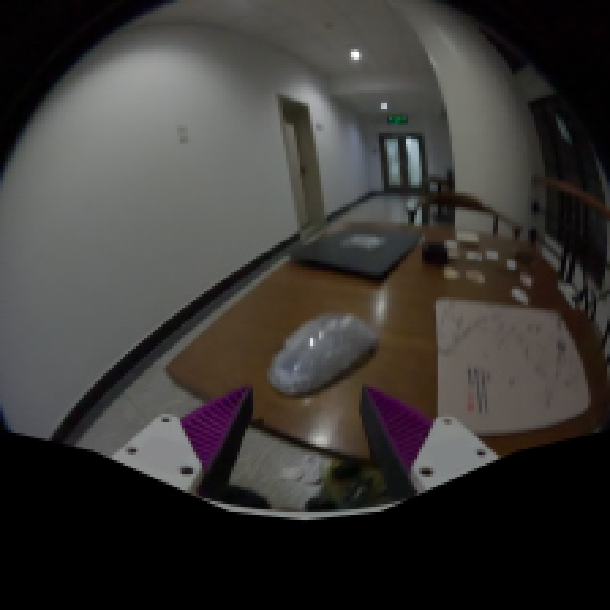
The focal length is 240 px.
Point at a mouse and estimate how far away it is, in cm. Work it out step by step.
Position in the image: (319, 349)
Endpoints: (302, 326), (337, 378)
Size in the image = √((337 − 302)² + (378 − 326)²) = 63 px
True size ≈ 6.5 cm
Distance = focal length × true size ÷ size in the image = 240 × 6.5 ÷ 63 = 24.8 cm
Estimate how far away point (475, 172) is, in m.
1.13
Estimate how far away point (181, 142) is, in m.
1.32
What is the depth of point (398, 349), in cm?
24.6
